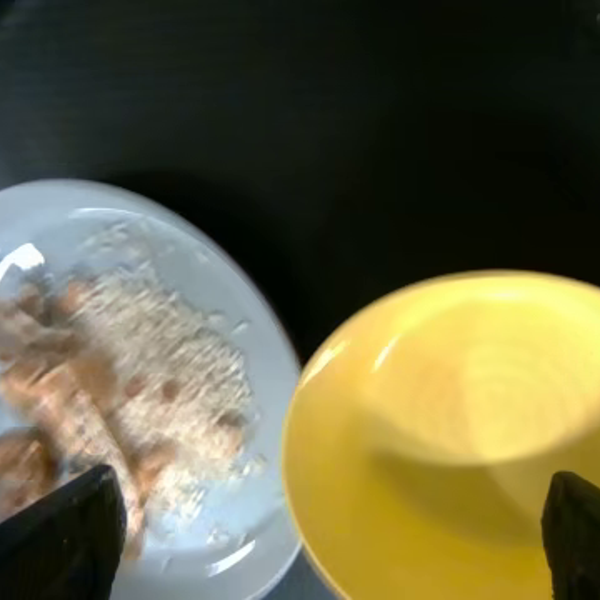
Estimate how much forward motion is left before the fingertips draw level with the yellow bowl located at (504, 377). Roughly 0.079 m.
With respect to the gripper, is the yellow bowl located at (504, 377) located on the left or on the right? Right.
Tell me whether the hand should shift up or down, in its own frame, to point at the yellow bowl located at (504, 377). Down.
